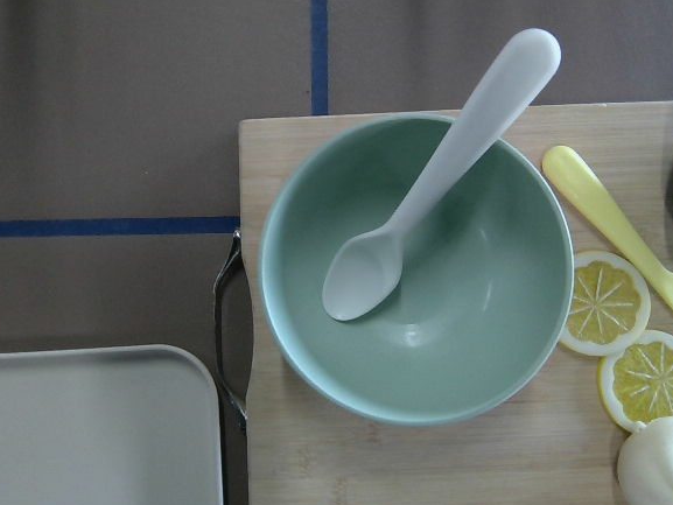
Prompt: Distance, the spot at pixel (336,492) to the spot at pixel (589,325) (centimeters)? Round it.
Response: About 17 cm, straight-line.

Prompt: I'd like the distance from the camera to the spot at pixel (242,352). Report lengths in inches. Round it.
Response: Close to 13 in.

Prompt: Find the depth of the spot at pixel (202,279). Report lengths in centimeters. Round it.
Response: Roughly 32 cm.

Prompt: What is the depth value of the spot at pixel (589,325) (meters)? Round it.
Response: I'd say 0.30 m.

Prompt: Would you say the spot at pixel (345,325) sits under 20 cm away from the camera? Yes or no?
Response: no

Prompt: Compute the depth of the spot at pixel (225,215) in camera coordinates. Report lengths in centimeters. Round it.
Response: Approximately 33 cm.

